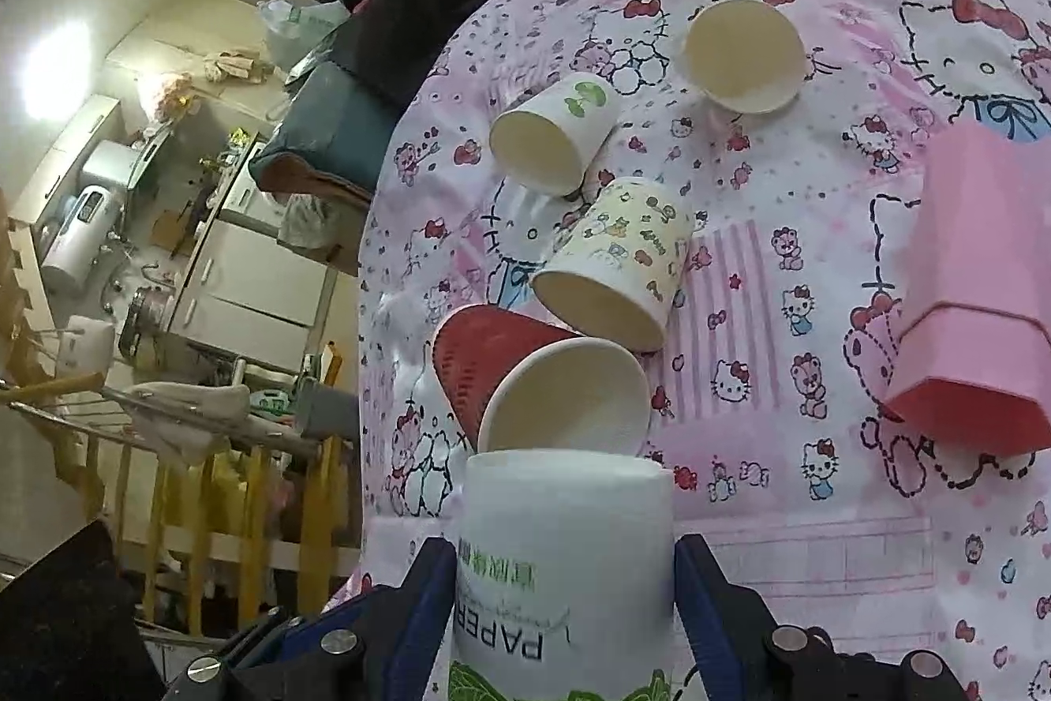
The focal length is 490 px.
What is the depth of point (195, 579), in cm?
130.7
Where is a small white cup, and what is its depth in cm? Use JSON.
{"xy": [551, 134], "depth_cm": 26.0}
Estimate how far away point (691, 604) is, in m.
0.10
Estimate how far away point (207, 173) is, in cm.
212.5
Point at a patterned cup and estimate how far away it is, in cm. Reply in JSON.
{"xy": [615, 268], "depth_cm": 20.3}
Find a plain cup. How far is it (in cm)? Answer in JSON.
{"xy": [745, 57], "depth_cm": 19.1}
